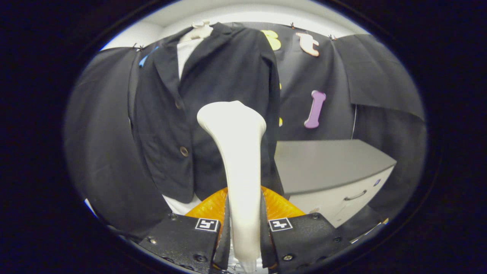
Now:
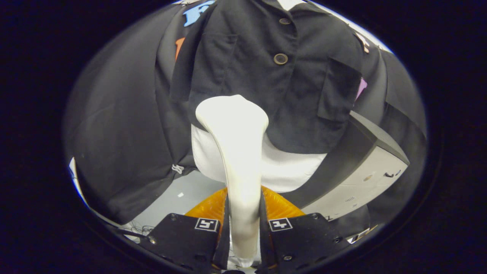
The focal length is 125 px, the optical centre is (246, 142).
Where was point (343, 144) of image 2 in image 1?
hidden
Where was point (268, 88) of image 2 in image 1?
[184, 175]
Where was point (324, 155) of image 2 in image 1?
hidden
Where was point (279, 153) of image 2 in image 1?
hidden
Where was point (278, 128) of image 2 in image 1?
[204, 197]
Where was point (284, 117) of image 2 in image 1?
[203, 190]
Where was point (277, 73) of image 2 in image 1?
[184, 164]
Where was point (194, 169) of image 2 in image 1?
hidden
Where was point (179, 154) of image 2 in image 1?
hidden
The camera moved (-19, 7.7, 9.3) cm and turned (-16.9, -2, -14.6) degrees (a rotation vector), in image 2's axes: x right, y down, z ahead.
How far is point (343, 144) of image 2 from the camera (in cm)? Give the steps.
Same point in image 1: hidden, so can't triangulate
Depth ≈ 22.7 cm
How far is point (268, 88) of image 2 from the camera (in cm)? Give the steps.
Same point in image 1: (184, 175)
Lens distortion: too large to triangulate
Depth ≈ 19.4 cm
